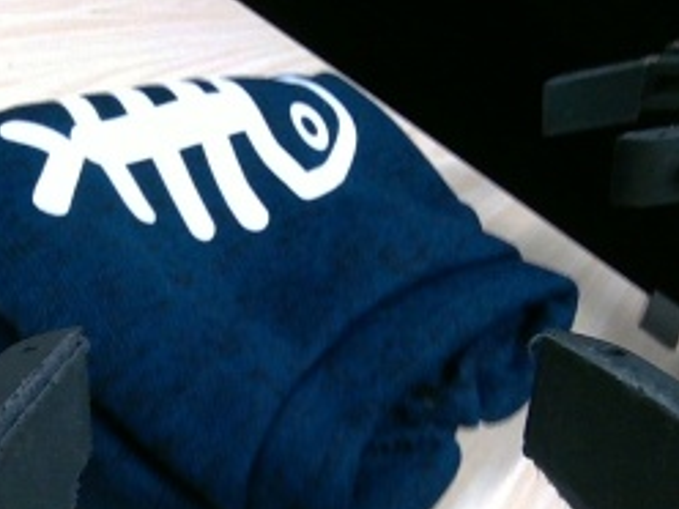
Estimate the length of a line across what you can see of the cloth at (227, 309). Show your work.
Physical span ≈ 16.1 cm
Opposite edges: (5, 110), (437, 498)
Span in the image = √((437 − 5)² + (498 − 110)²) = 581 px
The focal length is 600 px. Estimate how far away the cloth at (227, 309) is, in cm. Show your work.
Distance = focal length × physical span / span in the image = 600 × 16.1 / 581 = 16.6 cm
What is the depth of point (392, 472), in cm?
15.4
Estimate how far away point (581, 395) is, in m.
0.08
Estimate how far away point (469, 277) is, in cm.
20.6
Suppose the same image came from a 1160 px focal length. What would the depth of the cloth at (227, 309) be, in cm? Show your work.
Distance = focal length × physical span / span in the image = 1160 × 16.1 / 581 = 32.1 cm
